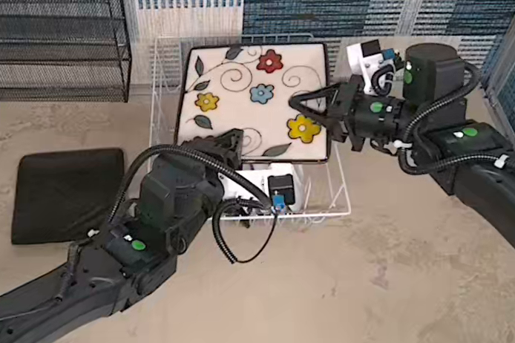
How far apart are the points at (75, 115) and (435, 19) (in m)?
0.77
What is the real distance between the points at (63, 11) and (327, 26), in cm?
53.5
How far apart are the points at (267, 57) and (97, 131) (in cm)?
46.0
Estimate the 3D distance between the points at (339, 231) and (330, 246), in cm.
3.4
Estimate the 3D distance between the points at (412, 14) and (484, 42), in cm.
18.4
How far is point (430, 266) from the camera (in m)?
0.96
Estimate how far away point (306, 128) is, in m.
0.77
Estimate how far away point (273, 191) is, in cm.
67.2
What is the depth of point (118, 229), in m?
0.63
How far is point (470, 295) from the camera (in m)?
0.93
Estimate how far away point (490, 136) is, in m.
0.62
